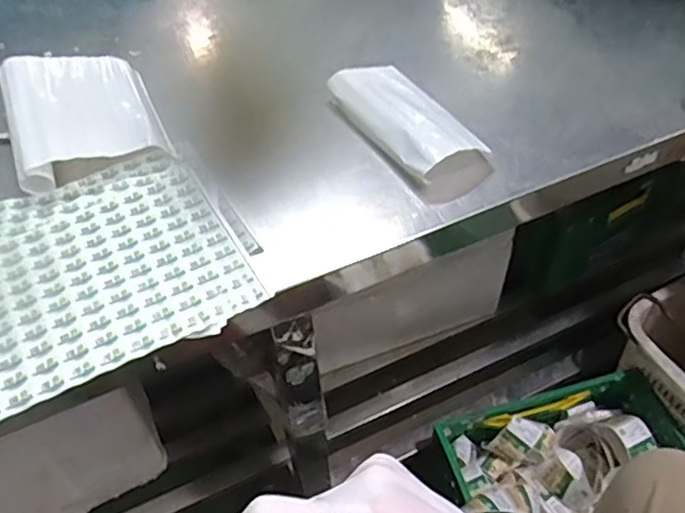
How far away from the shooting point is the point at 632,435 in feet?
3.511

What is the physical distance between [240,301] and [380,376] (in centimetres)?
81.1

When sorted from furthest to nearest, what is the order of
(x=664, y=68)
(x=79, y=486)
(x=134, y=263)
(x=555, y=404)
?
1. (x=555, y=404)
2. (x=79, y=486)
3. (x=664, y=68)
4. (x=134, y=263)

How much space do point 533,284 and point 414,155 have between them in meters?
0.692

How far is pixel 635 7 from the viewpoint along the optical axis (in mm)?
877

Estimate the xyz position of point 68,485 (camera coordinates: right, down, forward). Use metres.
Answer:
(-0.440, 0.368, 0.976)

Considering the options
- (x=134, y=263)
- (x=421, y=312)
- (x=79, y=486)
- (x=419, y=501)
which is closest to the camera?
(x=419, y=501)

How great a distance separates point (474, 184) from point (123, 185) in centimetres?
38.8

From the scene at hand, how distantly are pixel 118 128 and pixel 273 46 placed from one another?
28.3 centimetres

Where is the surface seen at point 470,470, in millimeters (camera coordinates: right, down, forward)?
(226, 378, 1081)

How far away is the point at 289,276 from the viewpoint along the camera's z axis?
0.597 metres

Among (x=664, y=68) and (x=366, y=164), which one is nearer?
(x=366, y=164)

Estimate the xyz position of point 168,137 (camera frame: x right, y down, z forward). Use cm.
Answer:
(-21.6, -14.8, 76.9)

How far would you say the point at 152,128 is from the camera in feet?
2.450

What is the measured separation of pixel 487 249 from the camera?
1.212m

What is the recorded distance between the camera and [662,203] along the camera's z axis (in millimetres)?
1362

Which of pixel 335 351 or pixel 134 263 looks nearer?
pixel 134 263

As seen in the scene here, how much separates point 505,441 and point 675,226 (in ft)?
2.256

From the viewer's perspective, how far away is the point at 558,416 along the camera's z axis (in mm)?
1197

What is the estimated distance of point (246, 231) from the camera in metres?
0.639

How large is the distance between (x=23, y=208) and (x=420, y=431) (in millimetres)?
798

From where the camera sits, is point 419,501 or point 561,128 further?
point 561,128

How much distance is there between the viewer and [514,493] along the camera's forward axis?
99.4 centimetres
